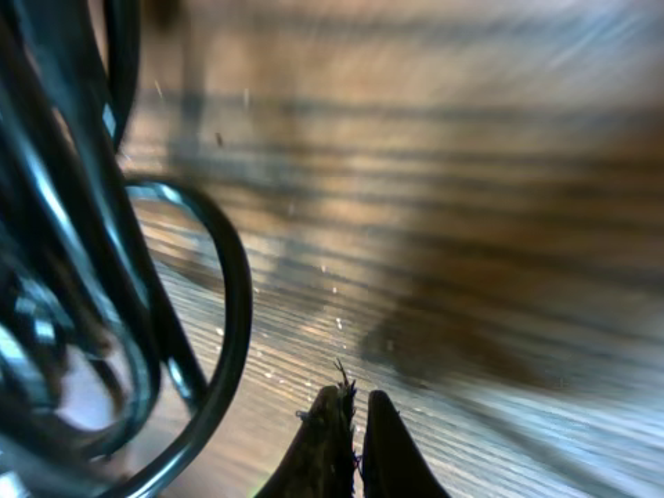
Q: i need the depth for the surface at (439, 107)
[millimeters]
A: 62
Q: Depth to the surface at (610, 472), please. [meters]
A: 0.080
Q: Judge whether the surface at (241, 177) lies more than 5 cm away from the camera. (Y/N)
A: Y
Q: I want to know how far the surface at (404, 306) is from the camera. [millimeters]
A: 88
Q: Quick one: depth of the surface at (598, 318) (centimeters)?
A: 6.5
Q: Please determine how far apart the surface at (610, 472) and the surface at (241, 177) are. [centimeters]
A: 9.2
